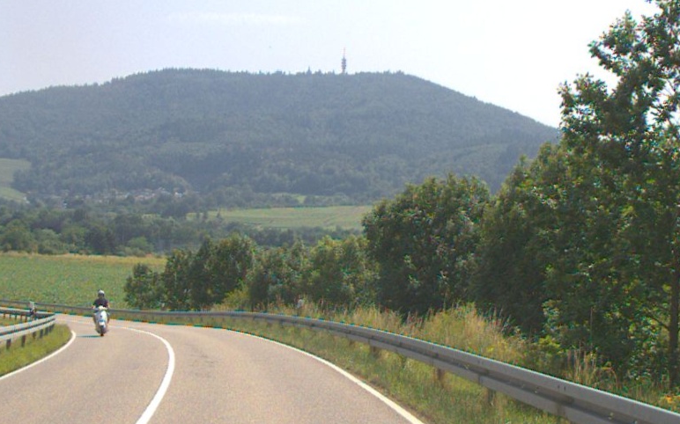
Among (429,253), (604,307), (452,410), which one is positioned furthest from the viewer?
(429,253)

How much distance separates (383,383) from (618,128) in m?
5.38

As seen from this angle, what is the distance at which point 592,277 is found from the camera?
66.8 feet

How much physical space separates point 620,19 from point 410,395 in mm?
6378

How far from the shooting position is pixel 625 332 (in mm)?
19355

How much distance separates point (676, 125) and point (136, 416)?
9.25 m

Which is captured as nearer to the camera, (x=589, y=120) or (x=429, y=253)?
(x=589, y=120)

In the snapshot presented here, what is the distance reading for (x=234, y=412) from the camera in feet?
58.0

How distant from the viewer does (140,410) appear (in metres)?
18.0

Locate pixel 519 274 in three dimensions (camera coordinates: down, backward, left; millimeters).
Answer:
(1370, -32745, -4115)

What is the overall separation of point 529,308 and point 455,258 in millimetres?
14885

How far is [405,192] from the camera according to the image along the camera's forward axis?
1929 inches

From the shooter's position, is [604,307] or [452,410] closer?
[452,410]

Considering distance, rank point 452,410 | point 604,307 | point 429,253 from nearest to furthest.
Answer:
point 452,410 < point 604,307 < point 429,253

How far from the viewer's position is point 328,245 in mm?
64349

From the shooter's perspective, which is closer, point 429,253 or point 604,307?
point 604,307

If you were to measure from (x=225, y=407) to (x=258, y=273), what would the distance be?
199ft

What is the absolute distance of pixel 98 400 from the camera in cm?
1962

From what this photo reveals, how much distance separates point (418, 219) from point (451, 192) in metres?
1.45

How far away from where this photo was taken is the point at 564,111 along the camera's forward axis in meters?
20.8

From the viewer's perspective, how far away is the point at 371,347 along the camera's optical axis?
28.0 m

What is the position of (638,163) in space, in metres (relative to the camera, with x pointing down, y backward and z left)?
(-0.60, -18.96, -3.93)

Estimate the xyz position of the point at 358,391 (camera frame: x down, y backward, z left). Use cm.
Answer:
(252, -2085, -28)
